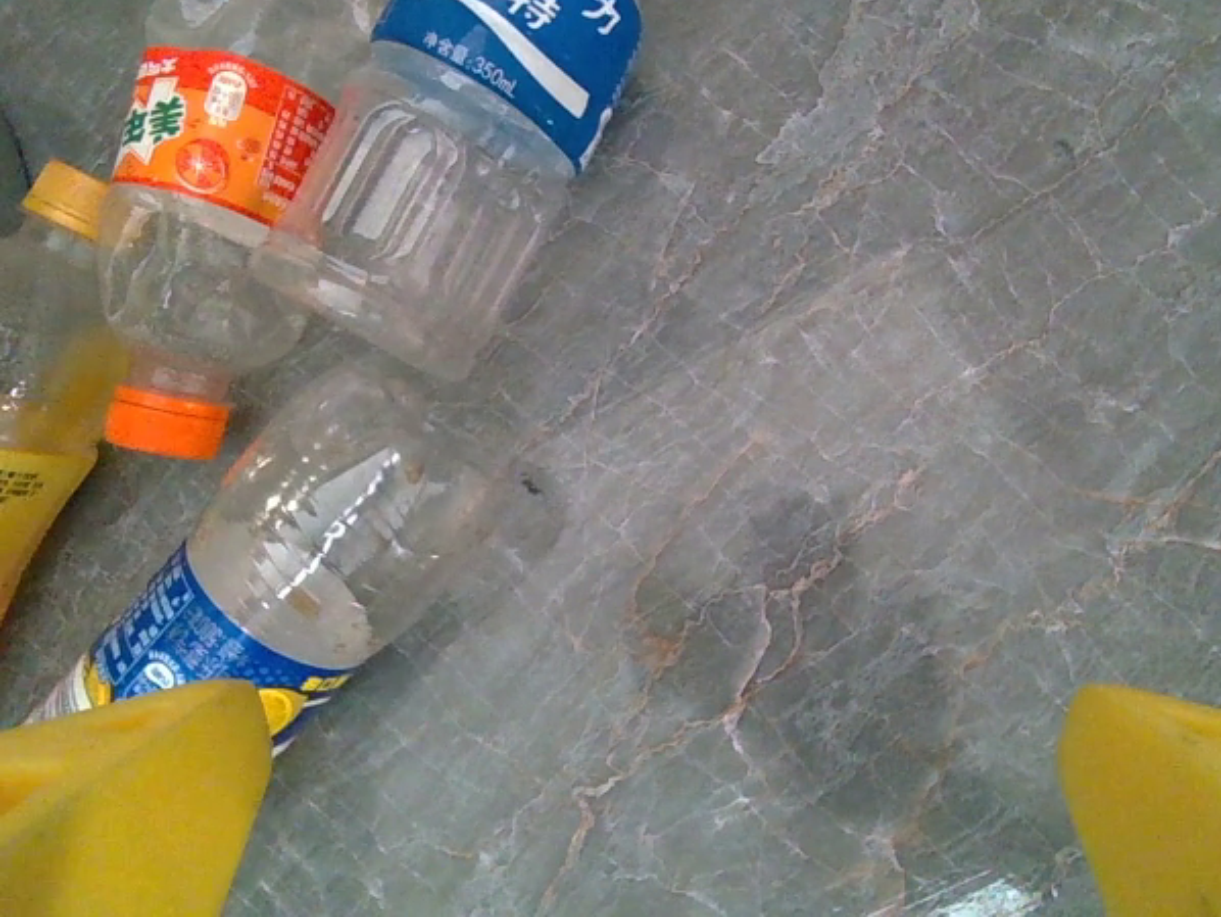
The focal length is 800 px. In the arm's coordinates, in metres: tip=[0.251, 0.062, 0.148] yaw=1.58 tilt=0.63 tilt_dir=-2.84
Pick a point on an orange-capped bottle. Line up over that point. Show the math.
Orange-capped bottle: at (194, 244)
Going straight down, the gripper lands at: (765, 615)
Gap right in the image: about -0.149 m
Gap up in the image: about 0.101 m
Image right, in the arm's axes = (cos(yaw), sin(yaw)) = (cos(1.58), sin(1.58)) = (-0.009, 1.000)
Image up, in the arm's axes = (-sin(yaw), cos(yaw)) = (-1.000, -0.009)
Move = gap right * image right + gap up * image up = -0.149 * (-0.009, 1.000) + 0.101 * (-1.000, -0.009) = (-0.100, -0.150) m
Target = tip + move = (0.251, 0.062) + (-0.100, -0.150) = (0.151, -0.088) m
Distance to move = sqrt((-0.100)^2 + (-0.150)^2) = 0.180 m
Lined up already (within 0.02 m)? 0.180 >= 0.02, so no
